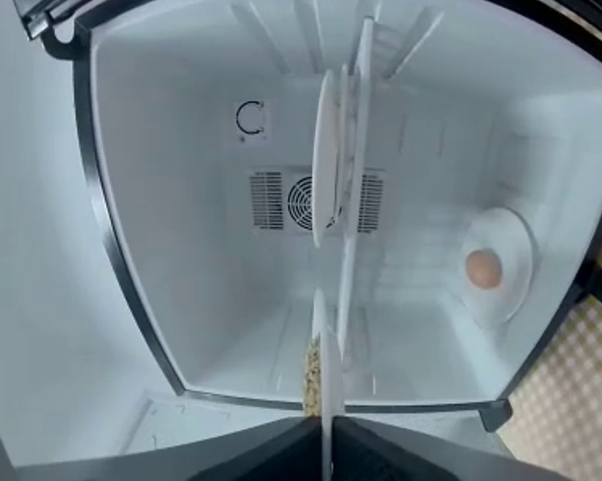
| depth at pixel (222, 312) (inches) | 14 |
| pixel (362, 409) range from camera (inches) | 9 |
| pixel (218, 240) observed depth (inches) | 14 |
| pixel (147, 172) observed depth (inches) | 8 |
| range to pixel (511, 438) (inches) | 8 |
| depth at pixel (507, 345) (inches) | 8 |
